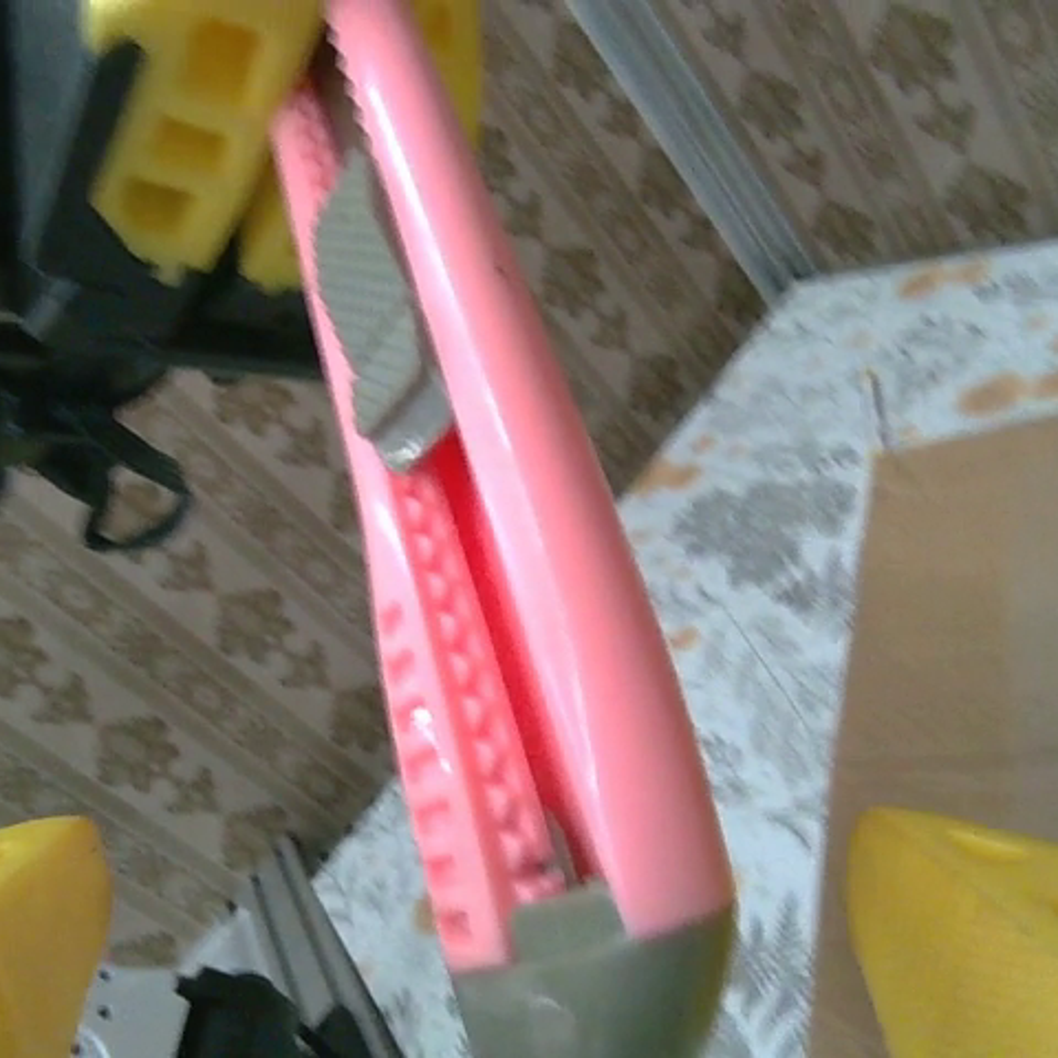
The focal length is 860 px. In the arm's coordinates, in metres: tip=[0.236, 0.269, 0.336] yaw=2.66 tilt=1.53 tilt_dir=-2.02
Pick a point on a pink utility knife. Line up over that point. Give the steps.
Pink utility knife: at (563, 816)
Going straight down, the gripper lands at: (475, 856)
Gap right in the picture ≈ 0.016 m
Gap up in the picture ≈ -0.010 m (measured parallel to the ground, though from here the point appears above the landing spot)
Picture right, in the arm's axes = (cos(yaw), sin(yaw)) = (cos(2.66), sin(2.66)) = (-0.886, 0.463)
Picture up, in the arm's axes = (-sin(yaw), cos(yaw)) = (-0.463, -0.886)
Move = gap right × picture right + gap up × picture up = 0.016 × (-0.886, 0.463) + (-0.010) × (-0.463, -0.886) = (-0.010, 0.016) m
Target = tip + move = (0.236, 0.269) + (-0.010, 0.016) = (0.226, 0.285) m
Distance to move = √((-0.010)² + 0.016²) = 0.019 m
Lined up before moving (within 0.02 m)? 0.019 < 0.02, so yes
